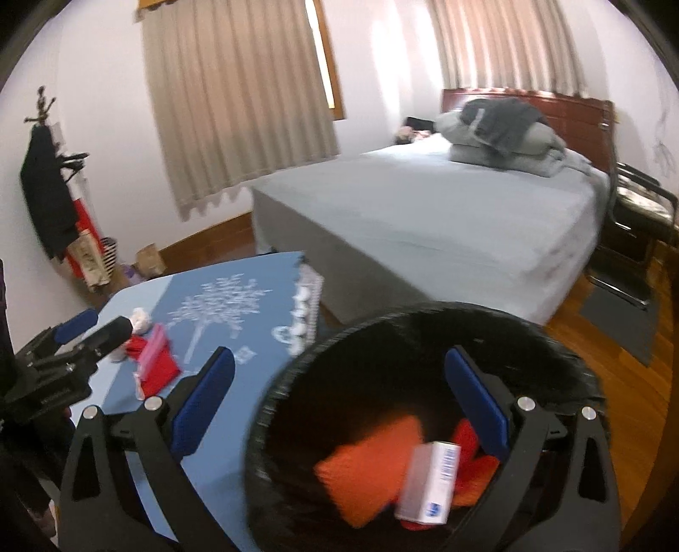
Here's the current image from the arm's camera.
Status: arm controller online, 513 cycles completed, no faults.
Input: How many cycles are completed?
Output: 513 cycles
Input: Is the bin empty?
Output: No, it isn't.
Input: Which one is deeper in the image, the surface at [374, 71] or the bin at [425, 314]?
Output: The surface at [374, 71].
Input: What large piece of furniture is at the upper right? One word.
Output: Bed
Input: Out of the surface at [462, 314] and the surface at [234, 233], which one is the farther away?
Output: The surface at [234, 233].
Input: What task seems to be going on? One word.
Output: Tidying
